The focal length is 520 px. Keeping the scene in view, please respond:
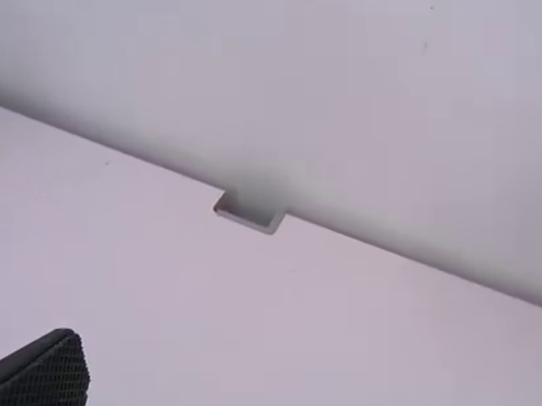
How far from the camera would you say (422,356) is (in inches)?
16.12

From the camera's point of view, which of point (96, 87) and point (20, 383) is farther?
point (96, 87)

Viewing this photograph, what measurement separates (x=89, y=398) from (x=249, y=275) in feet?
0.493

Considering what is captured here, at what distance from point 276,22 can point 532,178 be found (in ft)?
0.775

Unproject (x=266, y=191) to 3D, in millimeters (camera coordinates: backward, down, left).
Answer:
(-532, -12, 4)

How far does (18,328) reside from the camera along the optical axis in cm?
41.3

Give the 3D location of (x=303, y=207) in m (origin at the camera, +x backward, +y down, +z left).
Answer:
(-0.523, 0.004, -0.033)

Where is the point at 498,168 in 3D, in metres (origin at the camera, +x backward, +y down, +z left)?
(-0.393, -0.027, -0.182)

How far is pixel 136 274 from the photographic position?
17.79 inches

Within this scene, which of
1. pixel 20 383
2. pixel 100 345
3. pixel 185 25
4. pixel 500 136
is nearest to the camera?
pixel 20 383

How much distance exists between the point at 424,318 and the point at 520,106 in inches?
7.62

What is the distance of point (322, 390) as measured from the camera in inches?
15.28

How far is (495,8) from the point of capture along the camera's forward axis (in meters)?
0.315

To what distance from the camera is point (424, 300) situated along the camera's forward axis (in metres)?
0.447

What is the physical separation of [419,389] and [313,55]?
272 millimetres

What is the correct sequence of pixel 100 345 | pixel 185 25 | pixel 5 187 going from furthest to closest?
pixel 5 187
pixel 185 25
pixel 100 345

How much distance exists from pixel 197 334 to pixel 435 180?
0.761ft

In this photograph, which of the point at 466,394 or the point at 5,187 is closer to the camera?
the point at 466,394

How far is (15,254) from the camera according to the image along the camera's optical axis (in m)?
0.459

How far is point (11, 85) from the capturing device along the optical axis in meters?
0.600

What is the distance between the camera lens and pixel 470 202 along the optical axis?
1.403ft

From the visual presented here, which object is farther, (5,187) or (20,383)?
(5,187)

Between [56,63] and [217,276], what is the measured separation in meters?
0.285
